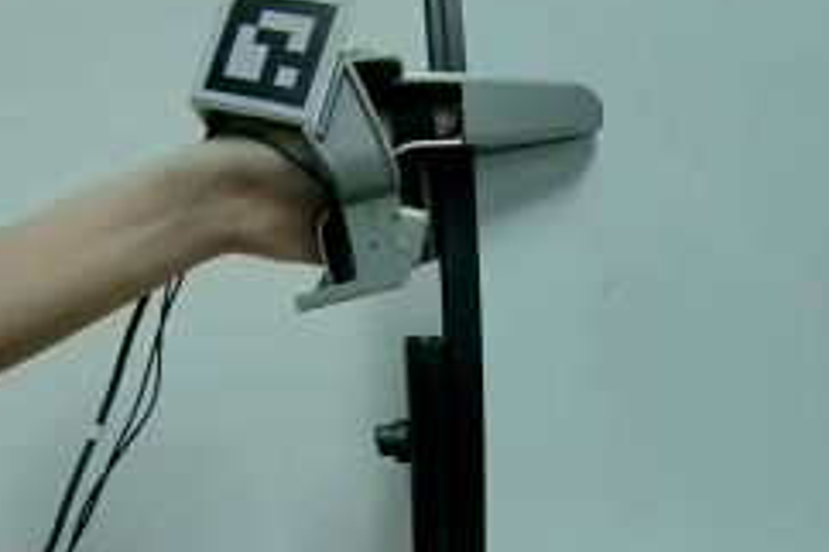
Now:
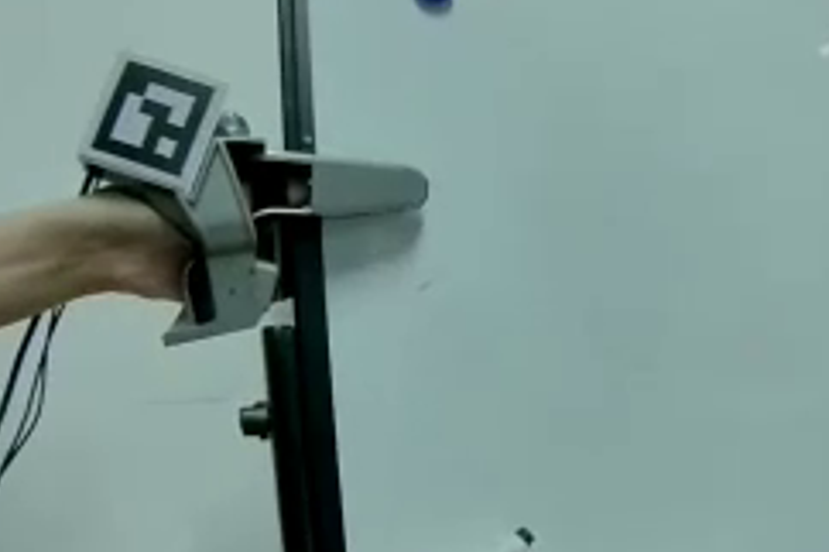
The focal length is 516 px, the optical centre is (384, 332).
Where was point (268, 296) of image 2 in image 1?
moved
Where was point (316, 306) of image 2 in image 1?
moved
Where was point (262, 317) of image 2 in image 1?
moved
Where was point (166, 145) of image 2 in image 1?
moved
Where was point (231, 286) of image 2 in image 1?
moved
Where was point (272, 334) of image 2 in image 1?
moved
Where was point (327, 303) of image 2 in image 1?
moved
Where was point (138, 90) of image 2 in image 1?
moved
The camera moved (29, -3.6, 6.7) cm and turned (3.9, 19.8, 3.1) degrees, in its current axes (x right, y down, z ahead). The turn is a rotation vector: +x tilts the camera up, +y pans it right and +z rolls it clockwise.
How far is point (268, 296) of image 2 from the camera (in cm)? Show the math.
In image 1: it moved, so can't triangulate
Estimated depth: about 30.1 cm
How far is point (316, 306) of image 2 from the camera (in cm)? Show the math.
In image 1: it moved, so can't triangulate
Estimated depth: about 32.3 cm
